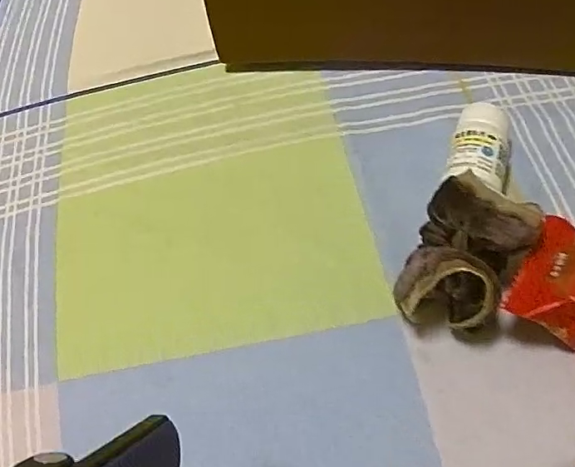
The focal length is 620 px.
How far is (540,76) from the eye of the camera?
315mm

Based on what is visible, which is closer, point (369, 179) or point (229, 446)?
point (229, 446)

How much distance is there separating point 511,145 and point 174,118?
17.5cm

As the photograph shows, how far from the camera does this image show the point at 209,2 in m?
0.298

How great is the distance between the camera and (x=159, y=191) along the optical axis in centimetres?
30.0

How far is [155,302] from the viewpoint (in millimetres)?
267

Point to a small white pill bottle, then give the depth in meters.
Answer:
(479, 146), 0.258 meters

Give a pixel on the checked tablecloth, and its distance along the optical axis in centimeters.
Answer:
(193,225), 28.7 centimeters

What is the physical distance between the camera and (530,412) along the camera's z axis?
0.220 meters

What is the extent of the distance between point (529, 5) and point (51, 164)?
0.259m

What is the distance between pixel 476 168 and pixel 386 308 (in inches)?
2.77

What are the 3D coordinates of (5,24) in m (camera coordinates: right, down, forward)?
(-0.204, -0.148, 0.392)

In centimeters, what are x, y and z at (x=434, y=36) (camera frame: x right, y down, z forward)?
(7.3, -10.3, 30.2)

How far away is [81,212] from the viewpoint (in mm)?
299

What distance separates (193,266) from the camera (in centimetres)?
27.5

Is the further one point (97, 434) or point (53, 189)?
point (53, 189)

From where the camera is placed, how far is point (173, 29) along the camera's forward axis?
36.3 centimetres

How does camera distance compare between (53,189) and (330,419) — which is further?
(53,189)

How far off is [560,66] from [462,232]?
0.153 metres

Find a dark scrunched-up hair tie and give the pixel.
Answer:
(463, 262)
